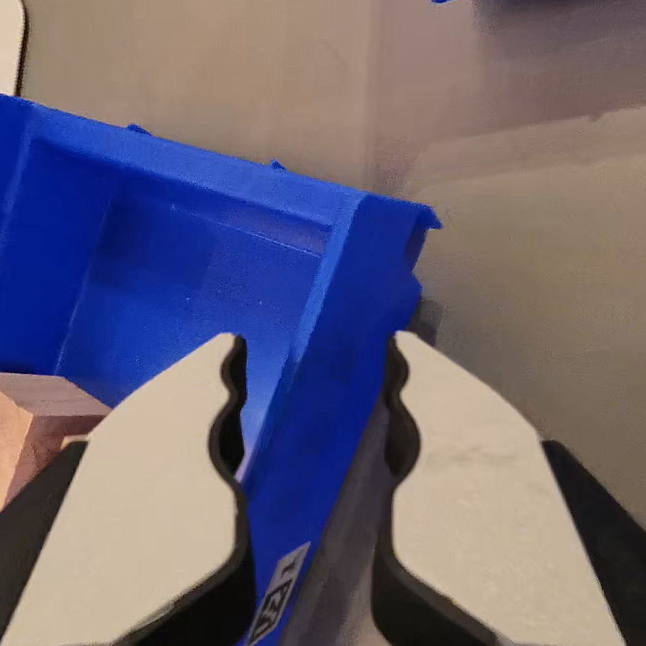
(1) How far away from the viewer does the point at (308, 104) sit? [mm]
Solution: 259mm
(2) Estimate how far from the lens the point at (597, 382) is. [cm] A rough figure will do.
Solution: 19cm
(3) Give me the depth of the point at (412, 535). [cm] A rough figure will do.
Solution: 7cm
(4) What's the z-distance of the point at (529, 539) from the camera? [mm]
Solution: 71mm
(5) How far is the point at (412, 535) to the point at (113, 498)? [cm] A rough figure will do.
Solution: 4cm
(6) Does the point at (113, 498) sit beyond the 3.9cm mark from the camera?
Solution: yes
